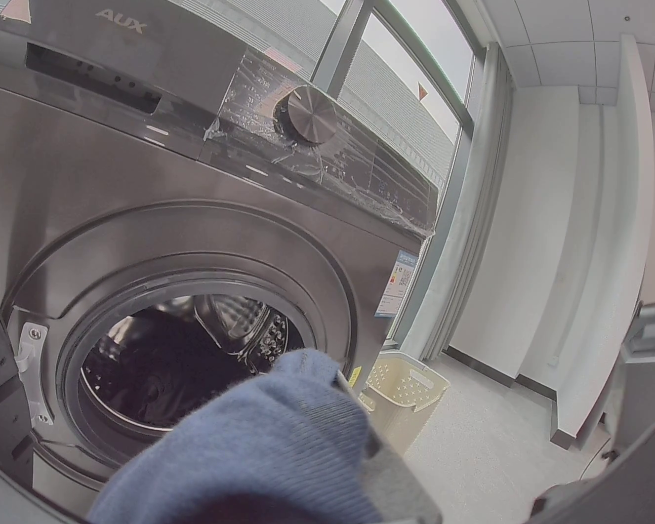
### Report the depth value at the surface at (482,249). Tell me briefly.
Close to 2.18m.

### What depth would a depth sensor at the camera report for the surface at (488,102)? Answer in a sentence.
That's 1.72m.

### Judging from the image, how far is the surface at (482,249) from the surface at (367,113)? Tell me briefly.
Roughly 1.68m in a straight line.

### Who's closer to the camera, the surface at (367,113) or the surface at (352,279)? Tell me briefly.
Going with the surface at (352,279).

